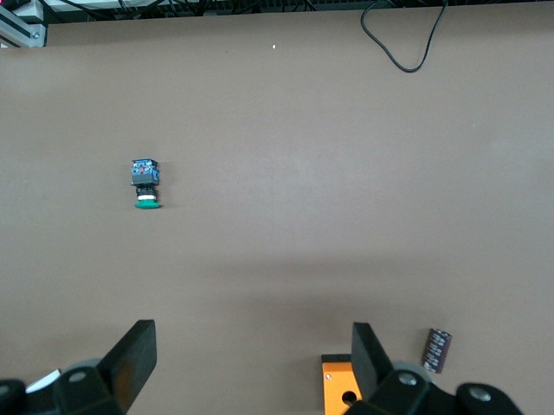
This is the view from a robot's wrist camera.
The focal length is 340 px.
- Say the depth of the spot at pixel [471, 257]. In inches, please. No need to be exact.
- Depth: 21 in.
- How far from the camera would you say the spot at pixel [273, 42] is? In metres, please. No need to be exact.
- Looks like 0.56 m.
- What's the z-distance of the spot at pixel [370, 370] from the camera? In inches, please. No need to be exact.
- Close to 5 in.
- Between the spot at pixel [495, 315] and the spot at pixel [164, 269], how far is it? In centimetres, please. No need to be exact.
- That's roughly 55 cm.
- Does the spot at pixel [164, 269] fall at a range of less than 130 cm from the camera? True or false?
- true
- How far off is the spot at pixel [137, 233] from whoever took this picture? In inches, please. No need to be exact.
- Looks like 22 in.
